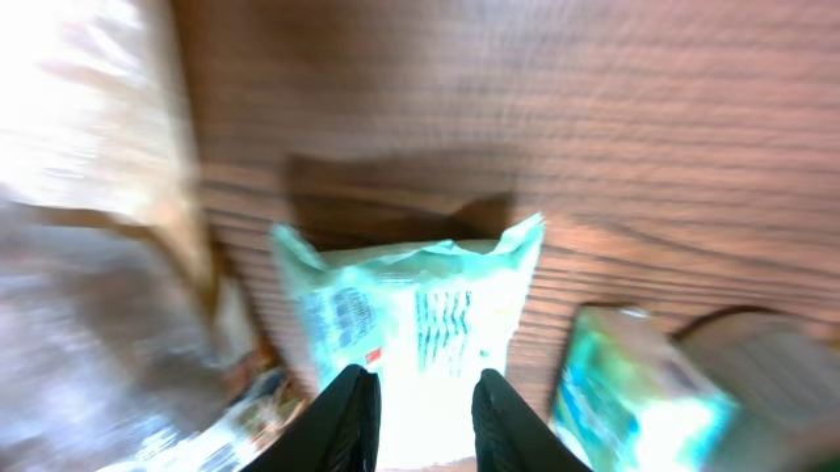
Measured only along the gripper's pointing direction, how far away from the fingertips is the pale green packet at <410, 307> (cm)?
3.3 centimeters
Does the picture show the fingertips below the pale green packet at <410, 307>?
yes
